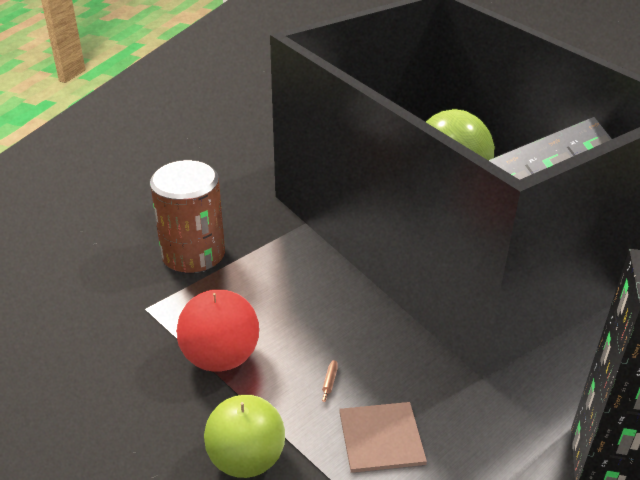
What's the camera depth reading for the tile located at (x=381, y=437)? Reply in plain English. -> Around 68.2 centimeters.
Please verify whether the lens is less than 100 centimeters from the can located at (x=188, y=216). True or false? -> True
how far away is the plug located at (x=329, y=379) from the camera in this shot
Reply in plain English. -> The depth is 73.0 centimeters.
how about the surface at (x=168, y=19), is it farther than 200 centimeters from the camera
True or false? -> True
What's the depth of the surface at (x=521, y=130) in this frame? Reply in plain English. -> I'd estimate 92.9 centimeters.
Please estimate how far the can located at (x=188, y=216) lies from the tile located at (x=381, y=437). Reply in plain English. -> Somewhere around 31.2 centimeters.
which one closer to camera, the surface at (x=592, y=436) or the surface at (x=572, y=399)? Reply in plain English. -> The surface at (x=592, y=436) is closer.
